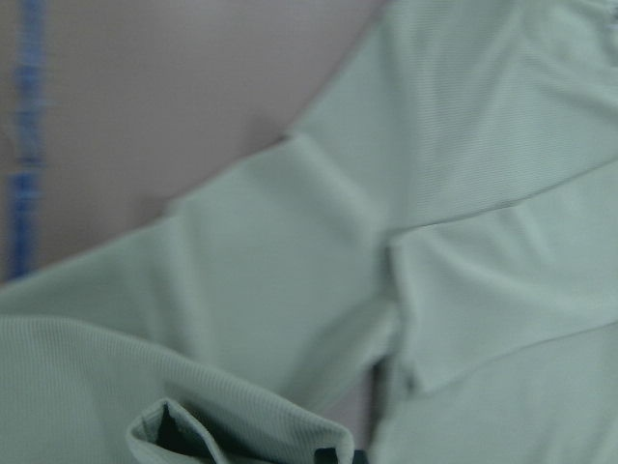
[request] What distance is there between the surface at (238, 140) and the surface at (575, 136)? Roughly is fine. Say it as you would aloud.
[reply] thirty-one centimetres
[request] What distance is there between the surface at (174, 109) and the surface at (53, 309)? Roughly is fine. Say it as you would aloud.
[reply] thirteen centimetres
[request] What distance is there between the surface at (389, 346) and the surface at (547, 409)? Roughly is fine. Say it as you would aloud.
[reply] nineteen centimetres
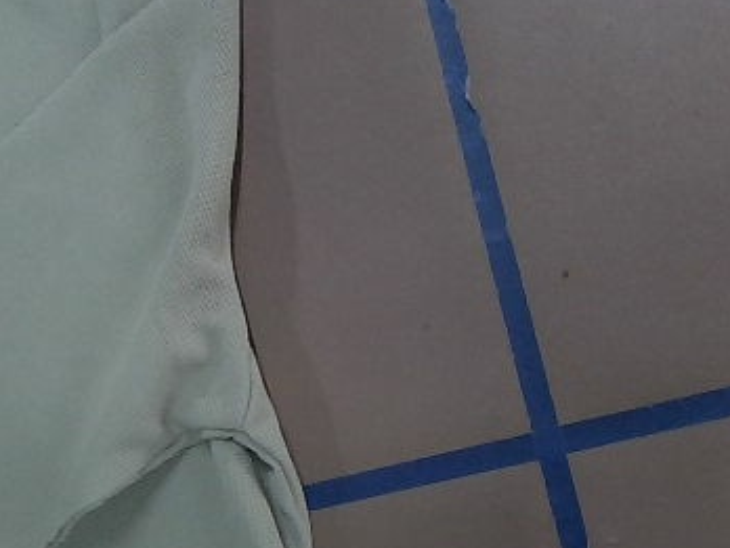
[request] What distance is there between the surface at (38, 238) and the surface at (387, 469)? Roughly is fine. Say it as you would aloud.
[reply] eighteen centimetres
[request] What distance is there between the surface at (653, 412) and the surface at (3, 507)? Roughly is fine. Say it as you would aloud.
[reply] twenty-six centimetres
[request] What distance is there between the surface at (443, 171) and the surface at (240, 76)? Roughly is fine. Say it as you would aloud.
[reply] ten centimetres
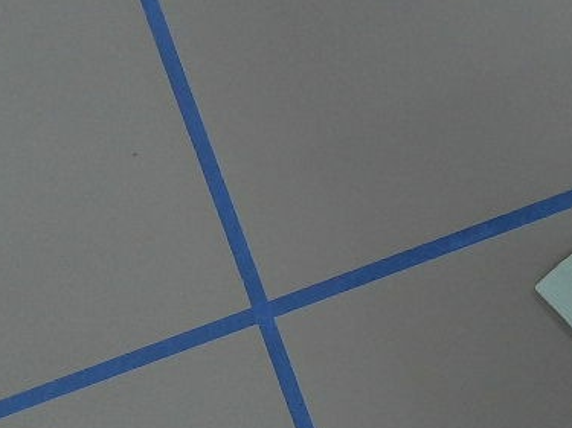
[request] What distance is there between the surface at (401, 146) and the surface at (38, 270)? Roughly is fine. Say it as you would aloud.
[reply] twenty-two centimetres
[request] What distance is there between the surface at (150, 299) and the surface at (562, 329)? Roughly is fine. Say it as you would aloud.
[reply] twenty-four centimetres
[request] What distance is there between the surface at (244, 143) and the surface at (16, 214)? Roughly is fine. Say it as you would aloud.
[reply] fourteen centimetres
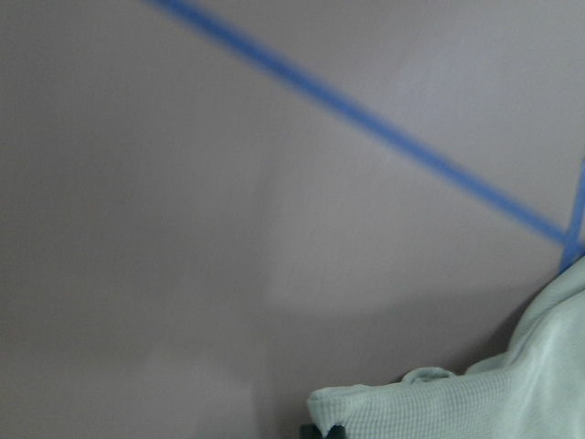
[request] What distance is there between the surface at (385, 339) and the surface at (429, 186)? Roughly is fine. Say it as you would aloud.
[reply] nine centimetres
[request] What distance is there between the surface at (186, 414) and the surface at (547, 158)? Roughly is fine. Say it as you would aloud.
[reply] twenty-five centimetres
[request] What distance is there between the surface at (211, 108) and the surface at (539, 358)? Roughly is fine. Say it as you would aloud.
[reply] twenty-three centimetres
